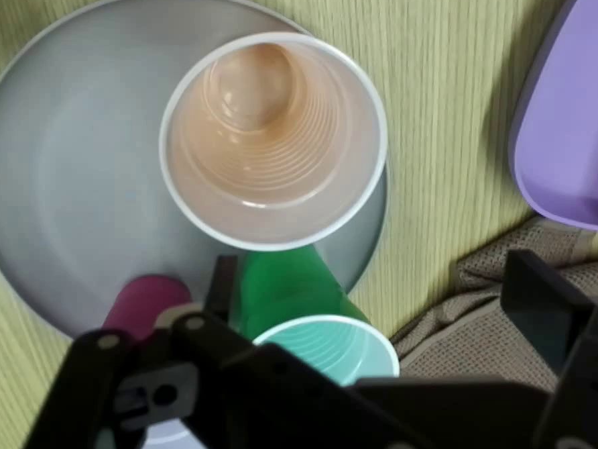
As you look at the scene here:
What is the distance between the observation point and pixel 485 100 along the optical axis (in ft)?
1.101

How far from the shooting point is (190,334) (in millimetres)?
111

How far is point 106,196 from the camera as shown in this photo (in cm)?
32.1

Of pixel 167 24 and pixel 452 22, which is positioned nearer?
pixel 167 24

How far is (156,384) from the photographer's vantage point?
4.44 inches

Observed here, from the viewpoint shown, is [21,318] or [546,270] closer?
[546,270]

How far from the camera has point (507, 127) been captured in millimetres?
348

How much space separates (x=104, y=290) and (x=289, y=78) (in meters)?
0.198

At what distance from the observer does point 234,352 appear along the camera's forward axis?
101mm

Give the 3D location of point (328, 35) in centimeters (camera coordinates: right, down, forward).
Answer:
(1.7, -11.5, 30.1)

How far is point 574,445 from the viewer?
0.243 ft

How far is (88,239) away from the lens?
0.332m

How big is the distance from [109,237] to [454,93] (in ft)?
0.827

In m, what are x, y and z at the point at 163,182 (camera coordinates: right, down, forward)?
(-0.090, -0.028, 0.323)

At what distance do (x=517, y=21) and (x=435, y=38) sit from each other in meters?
0.054

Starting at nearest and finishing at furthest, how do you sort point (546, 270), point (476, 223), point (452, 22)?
1. point (546, 270)
2. point (452, 22)
3. point (476, 223)

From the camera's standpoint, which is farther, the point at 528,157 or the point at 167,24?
the point at 528,157

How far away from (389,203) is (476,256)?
88 millimetres

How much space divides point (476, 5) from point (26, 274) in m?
0.342

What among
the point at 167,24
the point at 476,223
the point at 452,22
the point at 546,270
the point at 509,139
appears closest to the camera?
the point at 546,270

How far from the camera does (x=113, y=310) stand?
321 mm

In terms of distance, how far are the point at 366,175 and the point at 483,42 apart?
16.1cm

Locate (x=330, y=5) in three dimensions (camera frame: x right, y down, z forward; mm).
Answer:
(19, -130, 294)
